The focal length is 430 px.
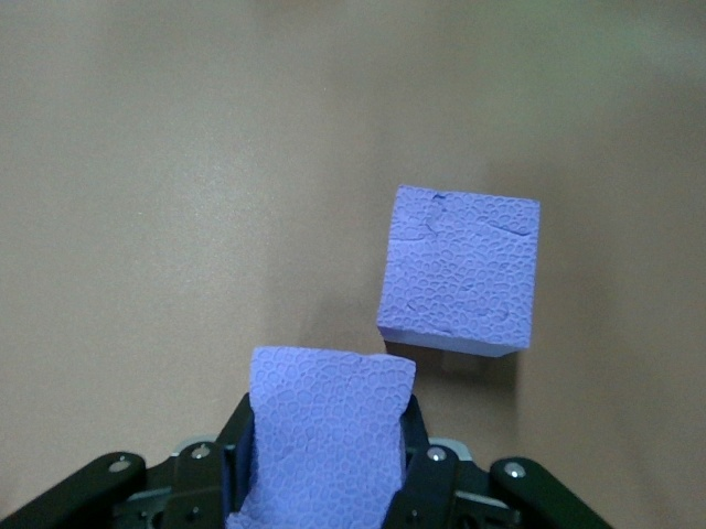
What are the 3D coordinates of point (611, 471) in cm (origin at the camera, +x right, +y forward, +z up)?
(13.0, 21.6, -10.3)

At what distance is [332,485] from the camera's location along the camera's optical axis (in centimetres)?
13.2

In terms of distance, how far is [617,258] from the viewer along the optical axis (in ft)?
0.808

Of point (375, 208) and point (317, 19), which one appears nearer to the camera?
point (375, 208)

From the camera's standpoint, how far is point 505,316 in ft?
0.546

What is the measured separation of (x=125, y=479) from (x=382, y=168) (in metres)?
0.197

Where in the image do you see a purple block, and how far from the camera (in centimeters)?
(322, 431), 13.8 centimeters

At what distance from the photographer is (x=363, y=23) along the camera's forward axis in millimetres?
275

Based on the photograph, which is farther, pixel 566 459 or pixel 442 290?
pixel 566 459

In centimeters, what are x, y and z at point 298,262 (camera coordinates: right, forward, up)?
(-3.1, 23.1, 0.3)

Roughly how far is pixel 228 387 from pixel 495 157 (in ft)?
0.654

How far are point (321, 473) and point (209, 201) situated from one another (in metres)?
0.162

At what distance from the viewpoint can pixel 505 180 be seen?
0.831ft

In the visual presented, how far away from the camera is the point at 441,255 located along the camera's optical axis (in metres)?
0.173

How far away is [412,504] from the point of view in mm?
89

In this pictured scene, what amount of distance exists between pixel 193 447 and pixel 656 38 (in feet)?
1.204

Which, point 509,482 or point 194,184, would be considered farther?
point 194,184

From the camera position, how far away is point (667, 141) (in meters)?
0.270
